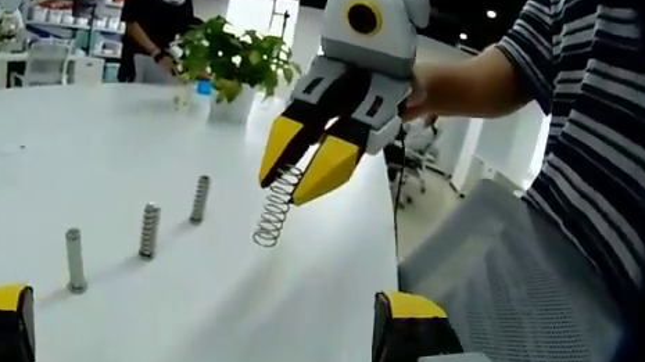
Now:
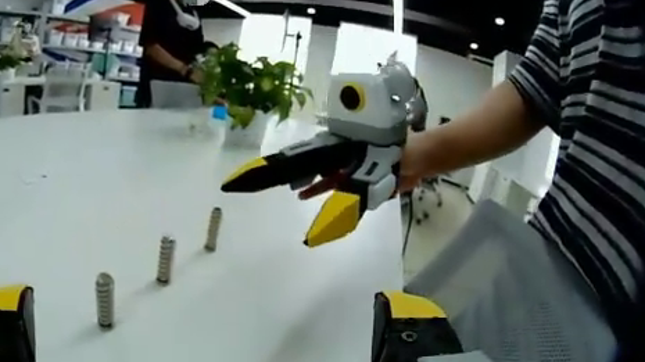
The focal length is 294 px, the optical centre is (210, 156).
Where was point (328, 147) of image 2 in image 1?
moved
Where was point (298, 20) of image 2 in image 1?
[286, 1]
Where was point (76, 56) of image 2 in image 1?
[60, 32]
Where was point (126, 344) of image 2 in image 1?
[109, 321]
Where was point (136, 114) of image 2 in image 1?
[121, 87]
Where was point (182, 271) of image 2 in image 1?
[166, 244]
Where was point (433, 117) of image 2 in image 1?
hidden
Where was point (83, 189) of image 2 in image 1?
[65, 160]
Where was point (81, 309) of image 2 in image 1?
[61, 284]
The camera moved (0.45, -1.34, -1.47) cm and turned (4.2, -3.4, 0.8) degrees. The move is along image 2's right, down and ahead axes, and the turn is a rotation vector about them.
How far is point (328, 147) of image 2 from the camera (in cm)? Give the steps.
Match in image 1: it moved, so can't triangulate
Depth by eye ~ 26.7 cm
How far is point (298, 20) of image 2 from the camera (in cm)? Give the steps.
Match in image 1: (286, 1)
Lens distortion: too large to triangulate
Depth by eye ~ 515.6 cm
